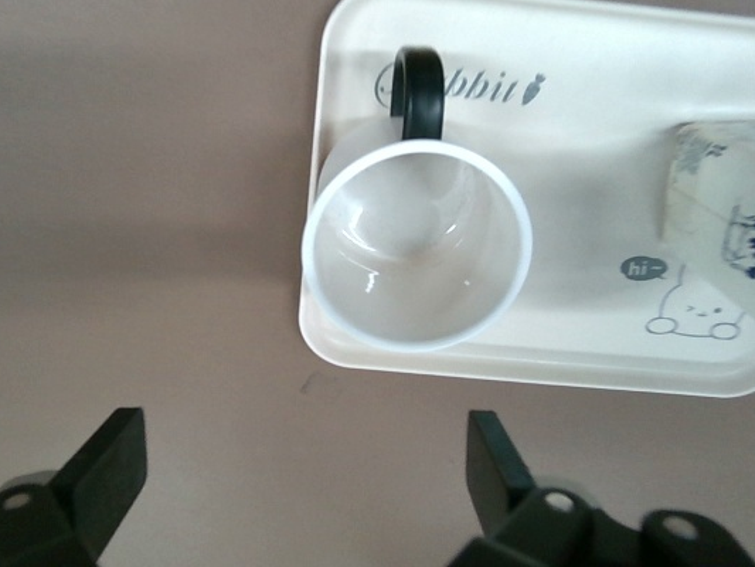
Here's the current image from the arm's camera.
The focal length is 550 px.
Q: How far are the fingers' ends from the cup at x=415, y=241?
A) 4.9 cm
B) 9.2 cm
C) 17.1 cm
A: C
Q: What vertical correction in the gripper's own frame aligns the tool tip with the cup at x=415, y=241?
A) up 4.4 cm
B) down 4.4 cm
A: A
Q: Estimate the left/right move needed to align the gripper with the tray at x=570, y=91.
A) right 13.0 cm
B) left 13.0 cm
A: A
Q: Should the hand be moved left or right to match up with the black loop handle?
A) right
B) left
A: A
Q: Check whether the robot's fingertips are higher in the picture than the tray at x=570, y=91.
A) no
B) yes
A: A
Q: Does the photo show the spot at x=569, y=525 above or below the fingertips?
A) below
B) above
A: A
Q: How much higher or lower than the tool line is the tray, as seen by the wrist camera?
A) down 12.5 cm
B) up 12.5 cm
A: B
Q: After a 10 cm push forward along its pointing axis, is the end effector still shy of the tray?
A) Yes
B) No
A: A
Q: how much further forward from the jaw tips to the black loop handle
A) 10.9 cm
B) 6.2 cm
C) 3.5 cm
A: B
